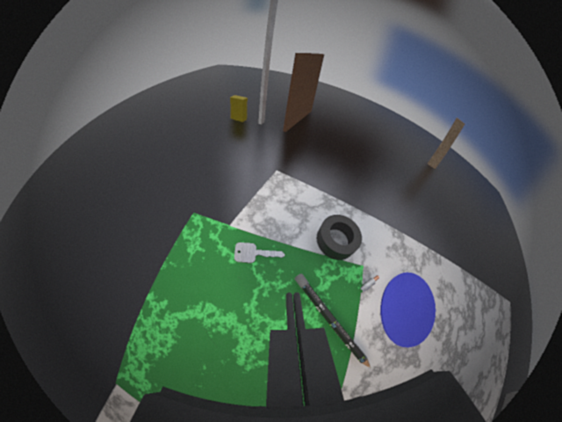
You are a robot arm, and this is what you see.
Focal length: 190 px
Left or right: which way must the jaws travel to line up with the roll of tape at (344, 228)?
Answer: Right.
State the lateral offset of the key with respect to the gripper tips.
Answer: Left 4.2 centimeters.
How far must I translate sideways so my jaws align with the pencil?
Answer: Right 4.2 centimeters.
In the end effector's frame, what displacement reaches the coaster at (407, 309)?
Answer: Right 15.1 centimeters, then down 5.7 centimeters, then forward 1.9 centimeters.
